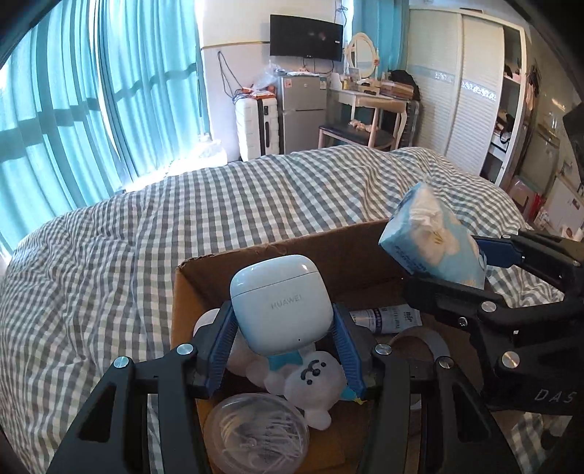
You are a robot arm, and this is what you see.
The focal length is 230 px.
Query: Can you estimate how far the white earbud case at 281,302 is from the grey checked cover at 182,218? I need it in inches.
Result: 10.6 in
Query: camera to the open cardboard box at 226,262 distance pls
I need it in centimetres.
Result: 14.9 cm
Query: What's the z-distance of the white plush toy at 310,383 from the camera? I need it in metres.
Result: 0.112 m
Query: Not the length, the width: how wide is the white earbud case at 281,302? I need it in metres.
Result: 0.047 m
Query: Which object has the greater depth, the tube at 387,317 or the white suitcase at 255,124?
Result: the white suitcase
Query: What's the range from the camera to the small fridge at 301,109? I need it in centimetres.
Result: 155.8 cm
